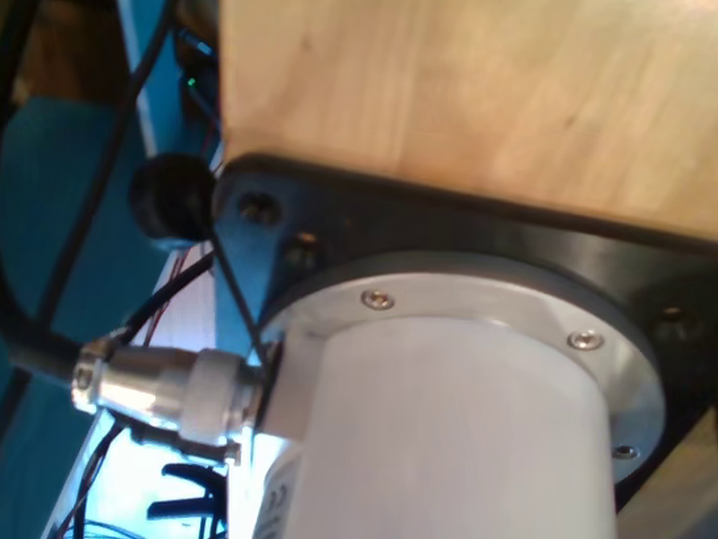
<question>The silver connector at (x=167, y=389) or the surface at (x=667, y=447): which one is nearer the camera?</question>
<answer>silver connector at (x=167, y=389)</answer>
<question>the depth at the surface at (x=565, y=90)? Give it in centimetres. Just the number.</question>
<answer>17.1</answer>
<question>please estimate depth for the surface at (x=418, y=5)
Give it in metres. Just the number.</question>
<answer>0.162</answer>
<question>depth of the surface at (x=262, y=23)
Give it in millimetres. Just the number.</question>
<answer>171</answer>
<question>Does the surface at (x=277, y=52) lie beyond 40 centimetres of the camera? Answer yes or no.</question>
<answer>No.</answer>
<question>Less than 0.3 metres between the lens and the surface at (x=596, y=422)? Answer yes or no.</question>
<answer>Yes.</answer>
